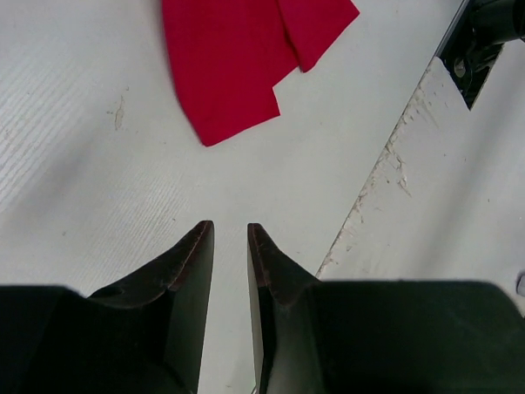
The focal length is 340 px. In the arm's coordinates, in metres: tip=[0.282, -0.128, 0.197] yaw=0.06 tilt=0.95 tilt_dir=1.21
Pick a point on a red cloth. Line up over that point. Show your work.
Red cloth: pixel (239, 31)
Spot straight below the gripper: (139, 200)
Offset right in the picture ≈ 0.089 m
Offset up in the picture ≈ 0.158 m
Picture right, in the arm's axes = (cos(yaw), sin(yaw)) = (cos(0.06), sin(0.06)) = (0.998, 0.060)
Picture up, in the arm's axes = (-sin(yaw), cos(yaw)) = (-0.060, 0.998)
Move = offset right × picture right + offset up × picture up = 0.089 × (0.998, 0.060) + 0.158 × (-0.060, 0.998) = (0.079, 0.163) m
Target = tip + move = (0.282, -0.128) + (0.079, 0.163) = (0.361, 0.035) m
Length of the move = √(0.079² + 0.163²) = 0.181 m
Already lined up (within 0.02 m)? 0.181 ≥ 0.02, so no
